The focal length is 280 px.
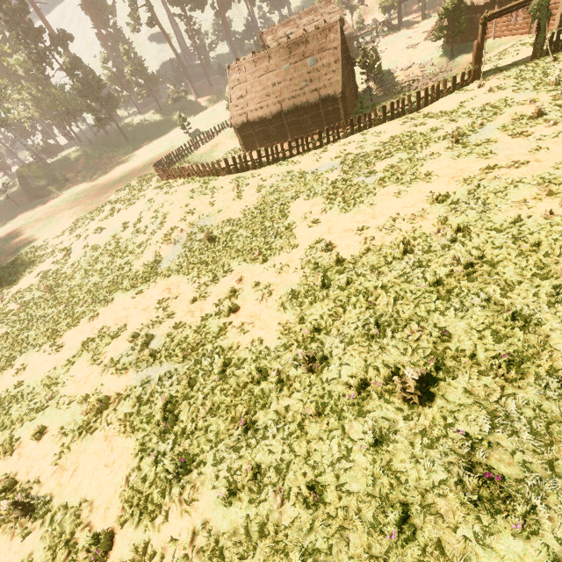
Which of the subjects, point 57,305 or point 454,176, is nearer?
point 454,176

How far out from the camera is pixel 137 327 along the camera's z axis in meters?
13.4

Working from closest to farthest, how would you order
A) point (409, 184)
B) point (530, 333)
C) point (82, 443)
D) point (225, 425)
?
point (530, 333) → point (225, 425) → point (82, 443) → point (409, 184)

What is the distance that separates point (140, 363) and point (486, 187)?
50.1ft

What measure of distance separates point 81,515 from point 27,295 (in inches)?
772

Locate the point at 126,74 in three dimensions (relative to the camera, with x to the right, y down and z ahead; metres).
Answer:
(-29.66, -39.58, 53.78)

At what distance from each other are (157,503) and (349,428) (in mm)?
4772

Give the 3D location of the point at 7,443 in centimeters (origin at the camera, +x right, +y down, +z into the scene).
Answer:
(-1004, 595, 1031)

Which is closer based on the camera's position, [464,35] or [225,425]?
[225,425]

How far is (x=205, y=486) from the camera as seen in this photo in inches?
250

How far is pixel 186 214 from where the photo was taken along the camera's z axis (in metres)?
19.3

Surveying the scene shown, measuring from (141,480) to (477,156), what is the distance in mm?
17633

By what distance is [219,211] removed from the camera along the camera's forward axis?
18.9 m

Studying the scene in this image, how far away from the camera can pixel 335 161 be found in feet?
62.2

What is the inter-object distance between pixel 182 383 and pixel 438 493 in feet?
23.9

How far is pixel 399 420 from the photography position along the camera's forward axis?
18.8 ft

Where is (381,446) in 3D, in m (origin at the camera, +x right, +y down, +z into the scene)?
(1.94, 3.20, 5.43)

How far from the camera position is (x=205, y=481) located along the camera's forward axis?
645 cm

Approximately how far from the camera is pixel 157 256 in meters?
17.8

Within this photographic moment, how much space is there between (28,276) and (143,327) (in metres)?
19.1

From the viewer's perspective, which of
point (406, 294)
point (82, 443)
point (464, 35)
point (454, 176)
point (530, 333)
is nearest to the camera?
point (530, 333)

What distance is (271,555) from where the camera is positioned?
475cm

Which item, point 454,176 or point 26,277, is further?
point 26,277
